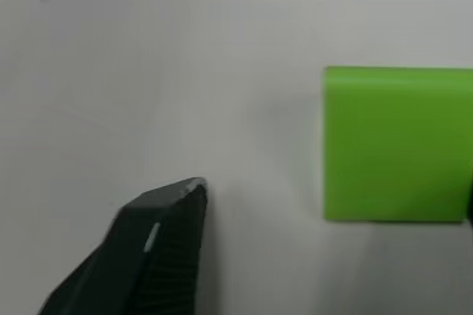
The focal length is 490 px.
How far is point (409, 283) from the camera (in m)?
0.091
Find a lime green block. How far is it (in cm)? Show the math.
Position in the image: (404, 144)
Endpoints: (405, 67), (405, 221)
Span in pixels = 221 - 67 = 154 px
Actual span ~ 3.0 cm
Depth = focal length * actual span / span in pixels = 490 * 3.0 / 154 = 9.5 cm
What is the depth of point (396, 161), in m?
0.093
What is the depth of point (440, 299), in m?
0.089
